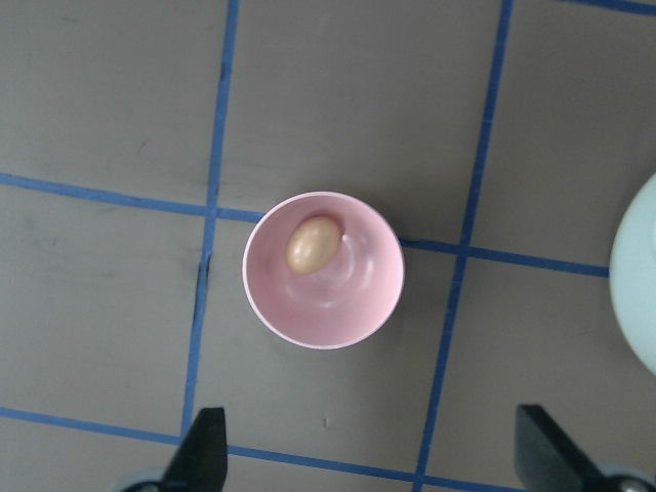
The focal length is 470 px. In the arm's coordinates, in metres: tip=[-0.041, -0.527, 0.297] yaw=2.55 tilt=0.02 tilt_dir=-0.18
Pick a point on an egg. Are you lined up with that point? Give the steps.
Egg: pixel (315, 241)
Going straight down, the gripper lands at: (349, 274)
Gap right in the picture: about -0.030 m
Gap up in the picture: about 0.033 m
Picture right, in the arm's axes = (cos(yaw), sin(yaw)) = (cos(2.55), sin(2.55)) = (-0.830, 0.558)
Picture up, in the arm's axes = (-sin(yaw), cos(yaw)) = (-0.558, -0.830)
Move = gap right * picture right + gap up * picture up = -0.030 * (-0.830, 0.558) + 0.033 * (-0.558, -0.830) = (0.006, -0.044) m
Goal = tip + move = (-0.041, -0.527) + (0.006, -0.044) = (-0.035, -0.571) m
Length of the move = sqrt(0.006^2 + (-0.044)^2) = 0.044 m
Lined up (within 0.02 m)? 0.044 >= 0.02, so no
